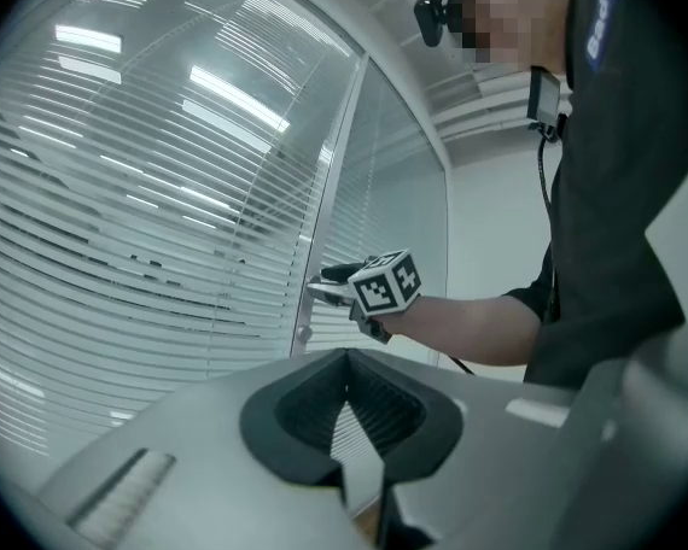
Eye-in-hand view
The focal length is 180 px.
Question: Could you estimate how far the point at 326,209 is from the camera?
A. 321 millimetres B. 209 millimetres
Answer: A. 321 millimetres

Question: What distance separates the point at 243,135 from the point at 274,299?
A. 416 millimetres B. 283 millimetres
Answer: B. 283 millimetres

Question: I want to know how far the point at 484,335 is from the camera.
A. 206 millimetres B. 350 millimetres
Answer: A. 206 millimetres

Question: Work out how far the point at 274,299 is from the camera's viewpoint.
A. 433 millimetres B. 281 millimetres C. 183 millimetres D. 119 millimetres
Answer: B. 281 millimetres

